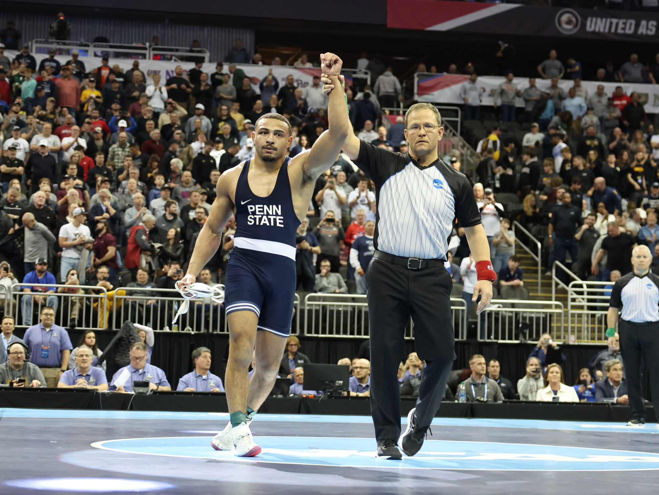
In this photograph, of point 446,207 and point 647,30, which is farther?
point 647,30

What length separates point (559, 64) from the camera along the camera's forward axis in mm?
23558

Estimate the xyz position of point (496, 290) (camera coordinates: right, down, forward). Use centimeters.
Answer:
(269, 69, 1529)

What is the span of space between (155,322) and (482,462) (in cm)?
930

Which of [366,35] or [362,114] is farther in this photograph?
[366,35]

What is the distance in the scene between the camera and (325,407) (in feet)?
35.8

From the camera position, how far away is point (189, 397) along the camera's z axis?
10725mm

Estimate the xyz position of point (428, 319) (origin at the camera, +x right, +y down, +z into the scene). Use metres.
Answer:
(0.52, 0.38, 5.02)

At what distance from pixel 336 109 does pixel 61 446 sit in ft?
7.38

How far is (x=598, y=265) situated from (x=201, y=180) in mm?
6887

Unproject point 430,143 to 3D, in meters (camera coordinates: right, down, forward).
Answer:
(0.55, -0.57, 5.18)

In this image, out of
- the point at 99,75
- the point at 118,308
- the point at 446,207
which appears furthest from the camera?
the point at 99,75

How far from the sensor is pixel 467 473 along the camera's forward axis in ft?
13.8

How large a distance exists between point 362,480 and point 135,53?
19.1 m

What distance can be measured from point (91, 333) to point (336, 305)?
3662 millimetres

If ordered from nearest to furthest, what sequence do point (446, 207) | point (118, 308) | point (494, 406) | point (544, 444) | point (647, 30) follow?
point (446, 207)
point (544, 444)
point (494, 406)
point (118, 308)
point (647, 30)

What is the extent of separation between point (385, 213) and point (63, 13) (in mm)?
21710

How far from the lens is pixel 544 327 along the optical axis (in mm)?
14418

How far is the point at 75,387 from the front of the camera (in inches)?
413

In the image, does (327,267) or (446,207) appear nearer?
(446,207)

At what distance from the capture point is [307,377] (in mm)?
11158

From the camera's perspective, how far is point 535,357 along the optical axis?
12.8 meters

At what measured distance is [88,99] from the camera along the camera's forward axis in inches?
712
